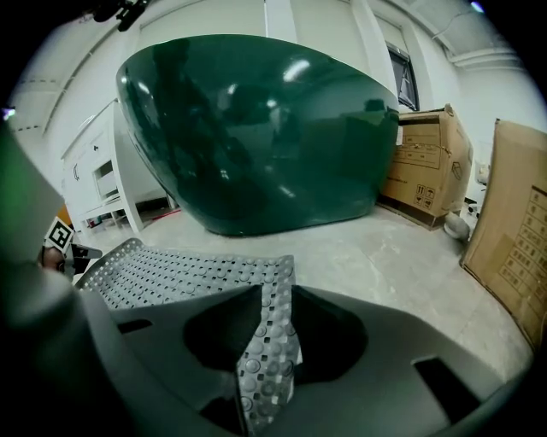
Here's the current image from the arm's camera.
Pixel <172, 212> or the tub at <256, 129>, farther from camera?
Pixel <172, 212>.
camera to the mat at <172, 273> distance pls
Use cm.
Maybe 27.3 centimetres.
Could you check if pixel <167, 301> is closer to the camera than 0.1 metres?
nope
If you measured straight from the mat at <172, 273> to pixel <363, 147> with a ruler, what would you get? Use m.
approx 0.683 metres
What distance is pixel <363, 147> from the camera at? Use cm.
34.2 centimetres.
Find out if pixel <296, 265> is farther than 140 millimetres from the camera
yep
